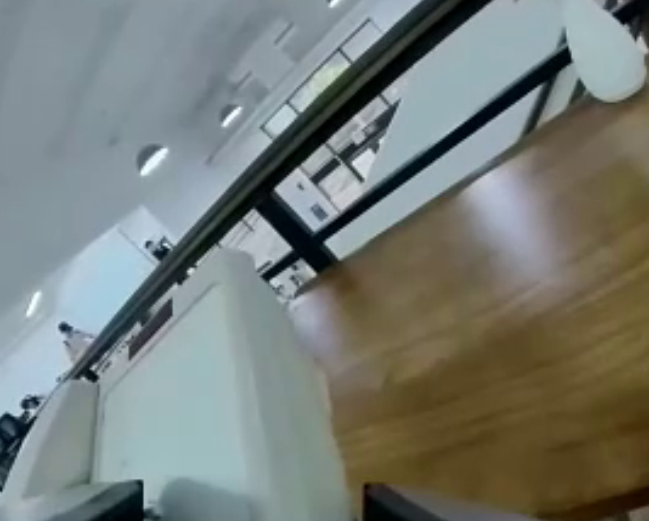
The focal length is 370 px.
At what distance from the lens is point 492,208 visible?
677 mm

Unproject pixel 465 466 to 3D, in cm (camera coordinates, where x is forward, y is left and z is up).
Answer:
(31.6, -14.2, -19.0)

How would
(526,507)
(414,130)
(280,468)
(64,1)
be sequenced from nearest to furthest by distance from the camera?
(280,468), (526,507), (414,130), (64,1)

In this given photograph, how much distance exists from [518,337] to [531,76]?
0.709 m

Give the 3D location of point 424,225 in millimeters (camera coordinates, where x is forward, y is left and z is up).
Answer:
(843, -225, 81)

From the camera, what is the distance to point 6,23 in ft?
8.714

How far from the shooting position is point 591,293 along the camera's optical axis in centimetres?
37.0

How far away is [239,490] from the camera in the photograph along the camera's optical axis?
73mm

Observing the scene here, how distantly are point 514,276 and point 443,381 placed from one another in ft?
0.583

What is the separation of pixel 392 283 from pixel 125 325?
1.267m

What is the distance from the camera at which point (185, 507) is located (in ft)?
0.260

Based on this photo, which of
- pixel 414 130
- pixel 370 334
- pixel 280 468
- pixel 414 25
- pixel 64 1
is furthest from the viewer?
pixel 64 1

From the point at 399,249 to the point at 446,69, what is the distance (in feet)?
6.160

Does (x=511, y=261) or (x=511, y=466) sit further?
(x=511, y=261)

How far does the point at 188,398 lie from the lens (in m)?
0.096

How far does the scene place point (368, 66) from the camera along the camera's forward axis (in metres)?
0.862

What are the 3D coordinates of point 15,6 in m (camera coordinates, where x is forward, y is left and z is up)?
(2.628, 2.962, 2.783)

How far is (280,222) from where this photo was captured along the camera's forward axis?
1.094m

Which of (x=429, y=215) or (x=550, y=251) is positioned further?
(x=429, y=215)

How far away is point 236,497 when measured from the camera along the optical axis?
7.2cm

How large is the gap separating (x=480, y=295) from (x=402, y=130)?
1.982 meters

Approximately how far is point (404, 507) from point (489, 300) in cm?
47.1

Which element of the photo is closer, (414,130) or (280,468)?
(280,468)
